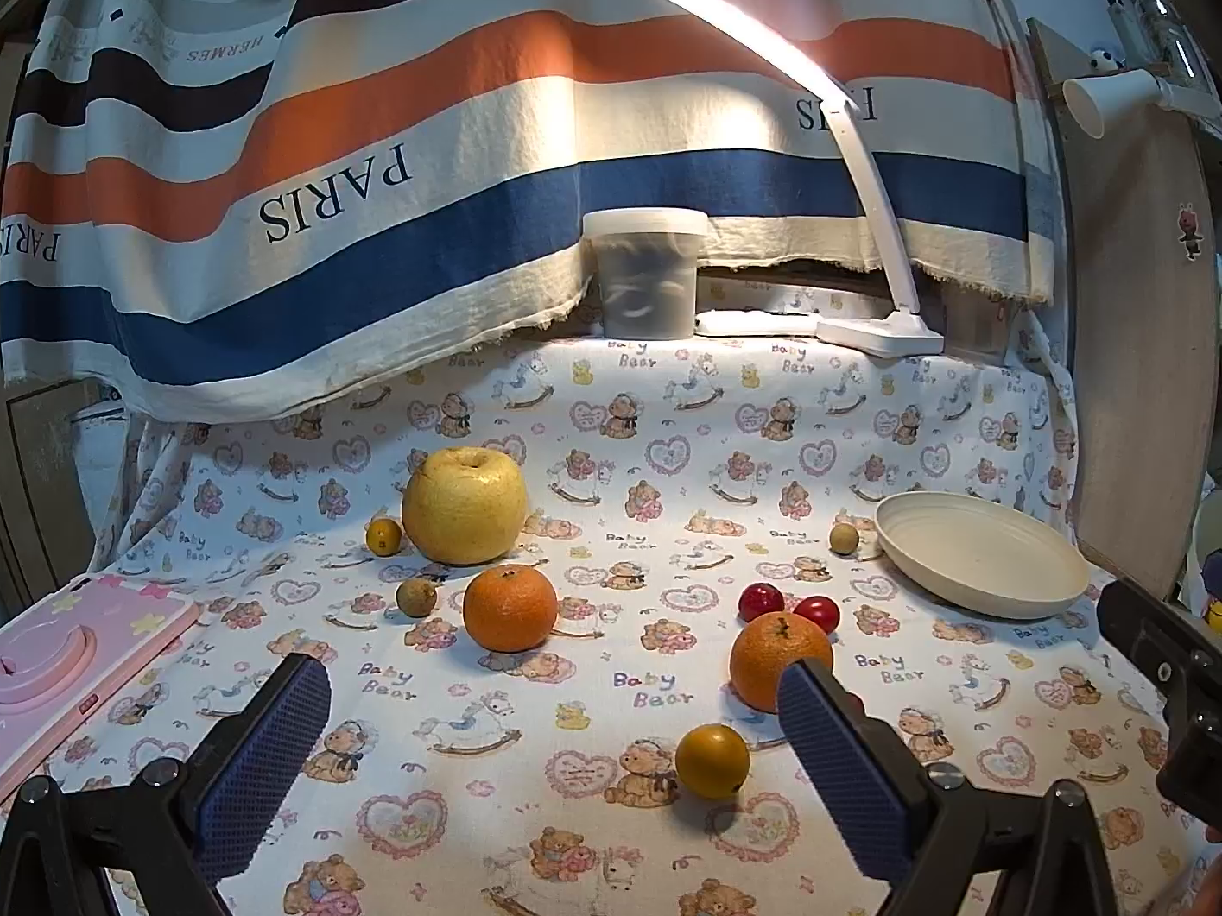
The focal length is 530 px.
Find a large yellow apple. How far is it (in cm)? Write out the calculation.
Position in the image: (467, 499)
Opposite edges: (402, 506), (526, 506)
Span in the image = 526 − 402 = 124 px
True span ≈ 8.5 cm
Depth = focal length × true span / span in the image = 530 × 8.5 / 124 = 36.3 cm
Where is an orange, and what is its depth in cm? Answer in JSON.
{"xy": [775, 639], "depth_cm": 21.4}
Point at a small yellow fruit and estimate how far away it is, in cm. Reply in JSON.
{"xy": [712, 752], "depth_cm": 17.1}
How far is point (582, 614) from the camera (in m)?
0.309
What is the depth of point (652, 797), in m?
0.181
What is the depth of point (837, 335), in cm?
39.6
